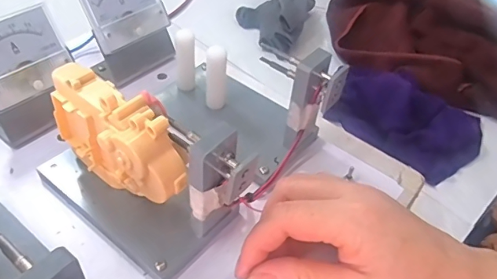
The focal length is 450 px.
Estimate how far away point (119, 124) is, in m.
0.236
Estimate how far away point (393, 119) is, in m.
0.433
